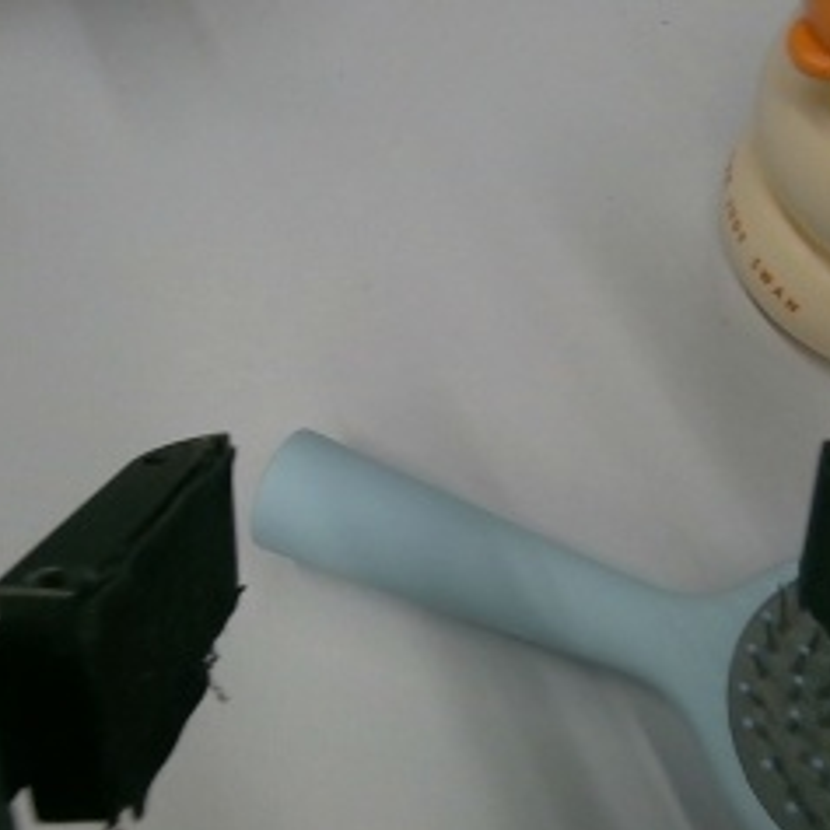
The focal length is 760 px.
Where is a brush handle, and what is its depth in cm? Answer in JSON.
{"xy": [348, 516], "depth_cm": 17.5}
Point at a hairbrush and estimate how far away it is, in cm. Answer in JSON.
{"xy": [824, 775], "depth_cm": 14.2}
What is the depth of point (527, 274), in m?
0.226
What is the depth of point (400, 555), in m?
0.174
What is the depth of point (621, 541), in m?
0.190
